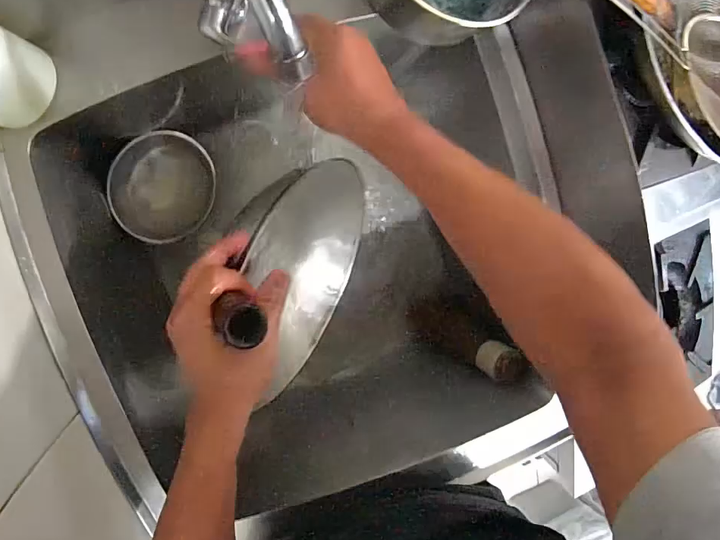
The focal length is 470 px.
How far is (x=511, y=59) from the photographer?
0.47 meters

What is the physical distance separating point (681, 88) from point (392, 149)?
0.41 metres

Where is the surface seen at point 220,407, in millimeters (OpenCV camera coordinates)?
(-107, 107, 339)

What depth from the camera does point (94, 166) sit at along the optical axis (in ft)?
1.88

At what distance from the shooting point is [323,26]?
33.2cm

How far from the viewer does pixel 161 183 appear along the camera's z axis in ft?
2.21

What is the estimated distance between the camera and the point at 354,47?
0.34 m

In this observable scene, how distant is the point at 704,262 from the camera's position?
24.67 inches

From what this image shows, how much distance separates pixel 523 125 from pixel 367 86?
0.24 metres

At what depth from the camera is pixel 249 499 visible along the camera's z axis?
696 millimetres

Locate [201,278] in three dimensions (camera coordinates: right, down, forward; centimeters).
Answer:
(-12.7, 0.7, 36.0)

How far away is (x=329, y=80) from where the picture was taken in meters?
0.34

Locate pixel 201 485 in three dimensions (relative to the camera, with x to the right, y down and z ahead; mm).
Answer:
(-125, 175, 333)

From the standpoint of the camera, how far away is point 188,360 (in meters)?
0.35
